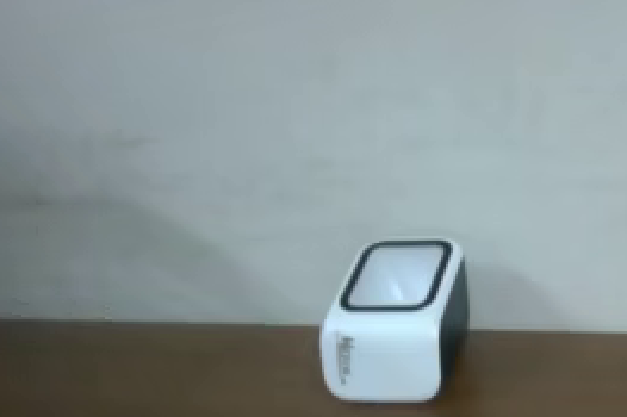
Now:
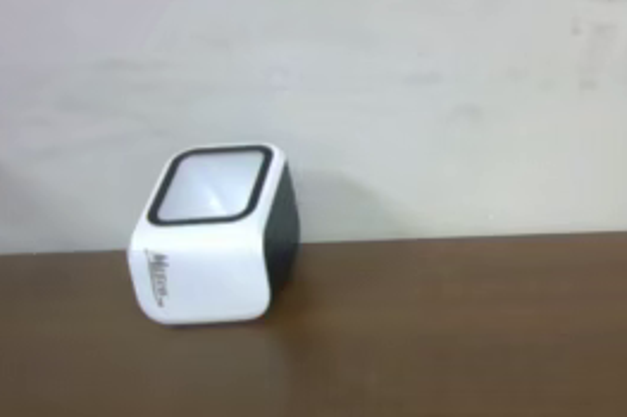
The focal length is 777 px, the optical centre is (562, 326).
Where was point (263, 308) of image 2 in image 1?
[433, 392]
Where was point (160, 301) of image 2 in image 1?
[343, 379]
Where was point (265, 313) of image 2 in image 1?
[435, 397]
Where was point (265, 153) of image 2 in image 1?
[445, 248]
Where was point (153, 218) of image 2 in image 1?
[344, 303]
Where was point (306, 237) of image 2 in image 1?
[474, 324]
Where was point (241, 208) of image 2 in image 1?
[422, 298]
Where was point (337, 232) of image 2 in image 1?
[504, 322]
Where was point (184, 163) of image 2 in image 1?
[373, 253]
